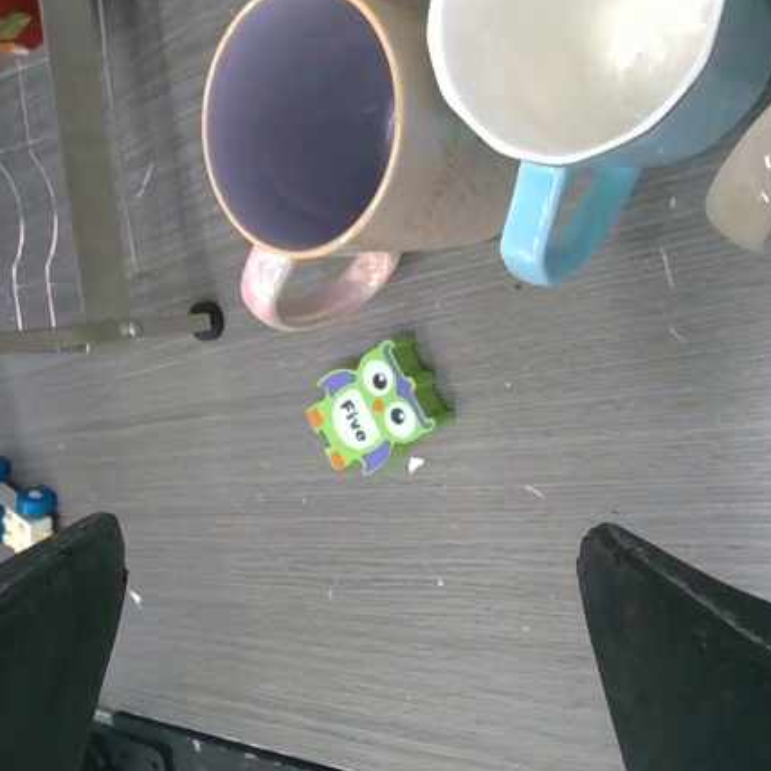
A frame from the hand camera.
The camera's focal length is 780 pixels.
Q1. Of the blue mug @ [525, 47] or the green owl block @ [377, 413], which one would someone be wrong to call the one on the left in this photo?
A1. The blue mug.

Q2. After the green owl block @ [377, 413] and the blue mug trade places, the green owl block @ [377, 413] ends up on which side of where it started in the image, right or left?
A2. Right.

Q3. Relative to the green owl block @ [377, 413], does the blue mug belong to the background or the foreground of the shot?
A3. The foreground.

